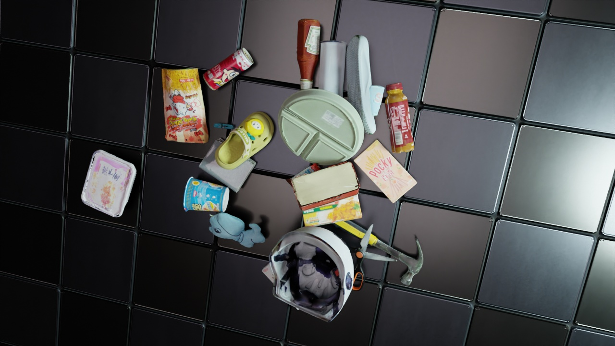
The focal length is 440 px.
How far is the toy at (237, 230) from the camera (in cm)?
125.2
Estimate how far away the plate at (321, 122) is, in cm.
112.9
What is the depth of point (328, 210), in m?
1.17
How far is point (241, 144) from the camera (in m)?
1.14
